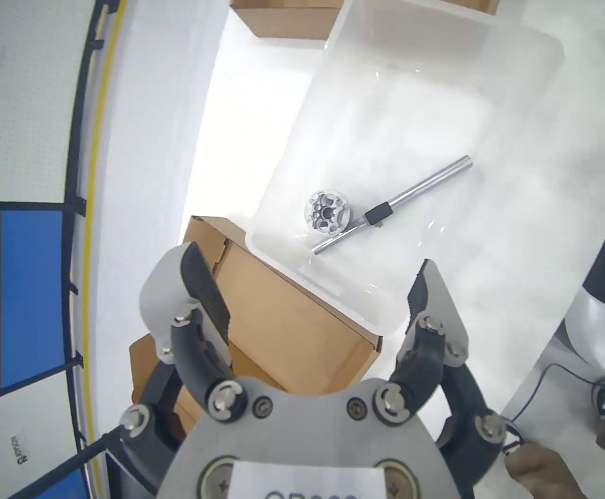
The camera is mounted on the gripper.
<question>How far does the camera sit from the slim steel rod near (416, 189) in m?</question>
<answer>0.274 m.</answer>
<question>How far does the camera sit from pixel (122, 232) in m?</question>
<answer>1.481 m.</answer>
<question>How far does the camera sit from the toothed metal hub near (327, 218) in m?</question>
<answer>0.274 m.</answer>
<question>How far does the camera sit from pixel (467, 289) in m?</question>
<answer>0.271 m.</answer>
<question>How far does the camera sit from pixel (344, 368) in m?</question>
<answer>0.341 m.</answer>
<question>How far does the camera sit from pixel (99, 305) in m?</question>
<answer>1.706 m.</answer>
